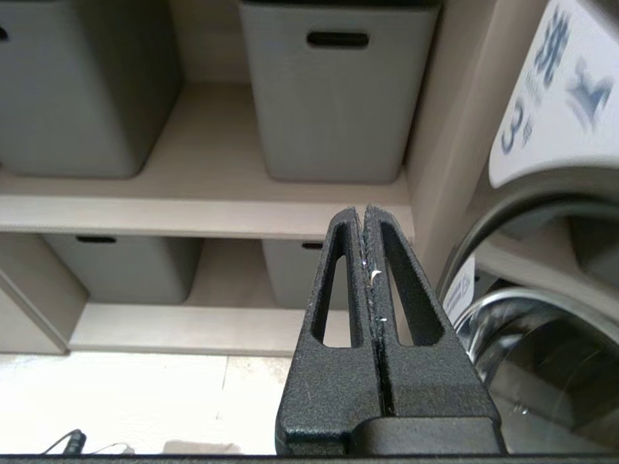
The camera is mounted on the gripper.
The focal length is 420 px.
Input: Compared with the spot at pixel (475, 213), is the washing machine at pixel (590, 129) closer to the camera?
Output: Yes.
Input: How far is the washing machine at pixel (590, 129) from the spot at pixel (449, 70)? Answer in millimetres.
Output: Roughly 294 mm.
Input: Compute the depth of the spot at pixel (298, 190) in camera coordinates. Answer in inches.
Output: Roughly 28.4 in.
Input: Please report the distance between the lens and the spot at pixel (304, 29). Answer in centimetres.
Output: Roughly 51.5 cm.
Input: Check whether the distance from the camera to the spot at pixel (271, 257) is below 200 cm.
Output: Yes.
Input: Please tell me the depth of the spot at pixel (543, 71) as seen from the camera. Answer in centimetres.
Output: Roughly 27.0 cm.
